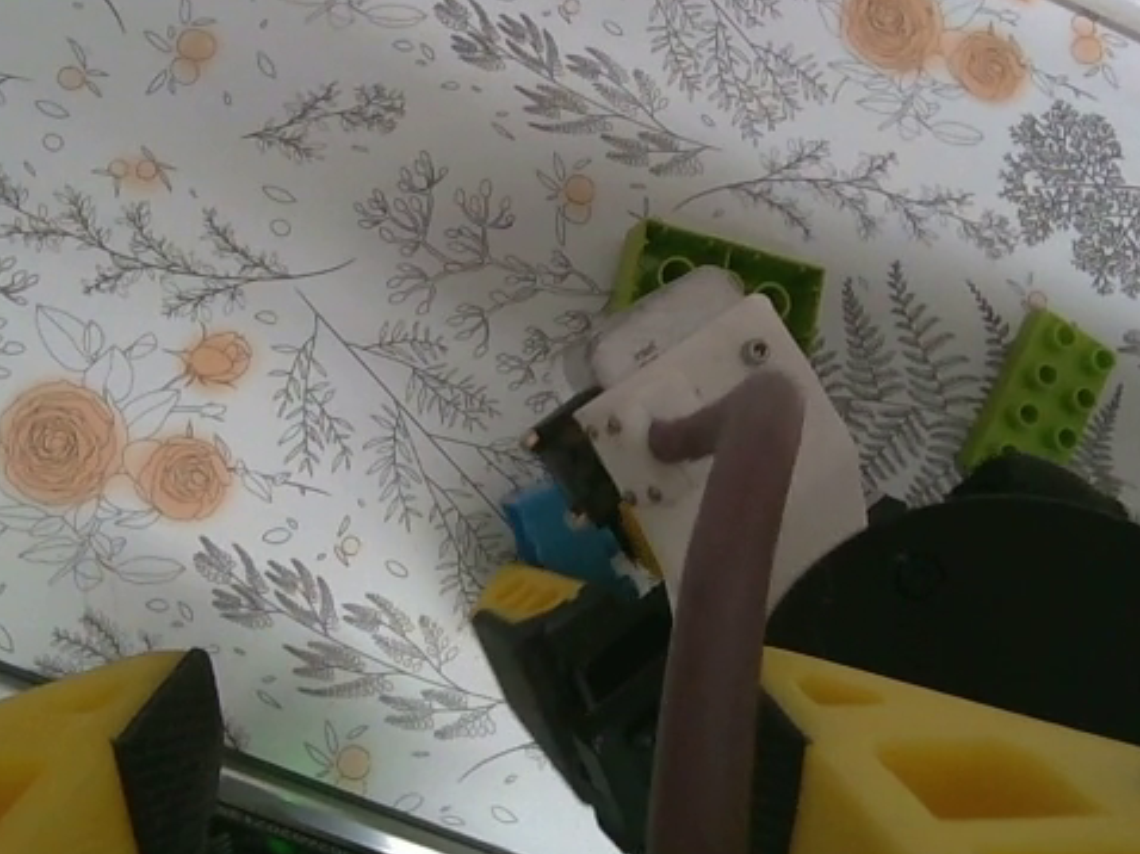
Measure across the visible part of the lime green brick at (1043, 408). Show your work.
Actual span ≈ 3.6 cm
Edges: (995, 385), (1085, 428)
Apparent span = √((1085 - 995)² + (428 - 385)²) = 100 px
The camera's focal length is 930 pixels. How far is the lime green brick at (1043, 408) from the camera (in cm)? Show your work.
Depth = focal length × actual span / apparent span = 930 × 3.6 / 100 = 33.5 cm
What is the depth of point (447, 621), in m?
0.30
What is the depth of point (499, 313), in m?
0.32
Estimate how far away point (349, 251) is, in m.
0.31
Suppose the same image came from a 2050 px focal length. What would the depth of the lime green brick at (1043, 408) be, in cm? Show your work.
Depth = focal length × actual span / apparent span = 2050 × 3.6 / 100 = 73.8 cm
